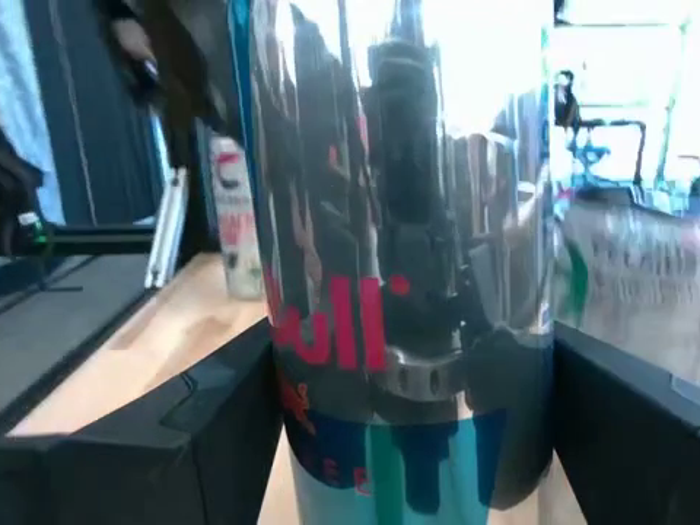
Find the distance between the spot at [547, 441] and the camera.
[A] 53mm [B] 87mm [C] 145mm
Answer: B
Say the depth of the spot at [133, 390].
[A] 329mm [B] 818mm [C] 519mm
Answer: A
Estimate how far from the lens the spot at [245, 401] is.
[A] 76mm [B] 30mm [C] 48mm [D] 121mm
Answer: A
